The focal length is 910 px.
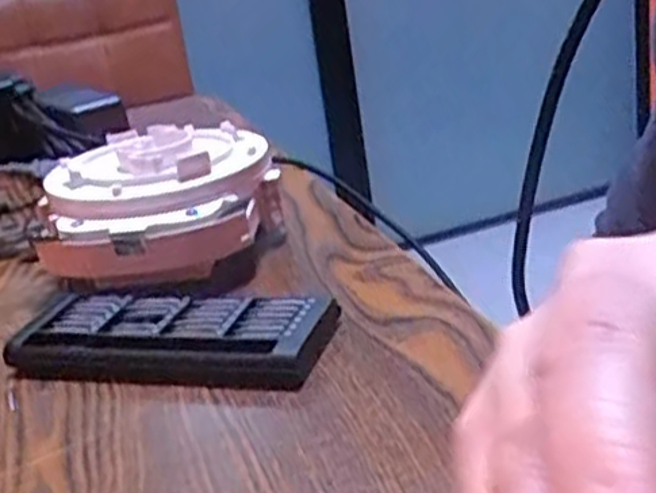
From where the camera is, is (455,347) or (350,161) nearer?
(455,347)

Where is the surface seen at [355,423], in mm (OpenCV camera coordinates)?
(11, 73, 379)

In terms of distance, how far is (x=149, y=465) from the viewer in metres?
0.38

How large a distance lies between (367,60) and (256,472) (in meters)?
1.94

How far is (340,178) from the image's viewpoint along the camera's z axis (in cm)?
212.4

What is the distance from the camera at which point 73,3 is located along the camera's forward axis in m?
1.23

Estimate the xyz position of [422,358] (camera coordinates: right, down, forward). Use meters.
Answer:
(0.043, 0.051, 0.418)

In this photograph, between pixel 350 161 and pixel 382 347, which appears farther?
pixel 350 161

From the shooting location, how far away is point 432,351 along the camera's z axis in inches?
16.60

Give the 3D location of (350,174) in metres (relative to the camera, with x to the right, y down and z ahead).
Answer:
(0.055, -0.174, 2.195)

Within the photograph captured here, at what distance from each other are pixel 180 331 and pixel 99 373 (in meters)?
0.04

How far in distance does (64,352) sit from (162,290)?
6.8cm

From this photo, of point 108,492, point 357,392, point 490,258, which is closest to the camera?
point 108,492

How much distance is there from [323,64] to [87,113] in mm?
1287

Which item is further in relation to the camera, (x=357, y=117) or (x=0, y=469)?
(x=357, y=117)

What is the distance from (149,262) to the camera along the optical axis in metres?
0.51

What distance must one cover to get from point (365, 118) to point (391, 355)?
189.5 centimetres

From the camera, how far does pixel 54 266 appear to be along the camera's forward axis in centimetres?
52.0

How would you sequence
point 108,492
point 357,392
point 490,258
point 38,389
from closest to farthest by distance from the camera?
point 108,492
point 357,392
point 38,389
point 490,258

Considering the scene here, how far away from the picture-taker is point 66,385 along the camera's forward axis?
0.45 m

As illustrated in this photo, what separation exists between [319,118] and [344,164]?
0.17 m

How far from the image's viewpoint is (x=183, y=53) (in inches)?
59.40

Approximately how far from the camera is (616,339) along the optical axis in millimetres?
117
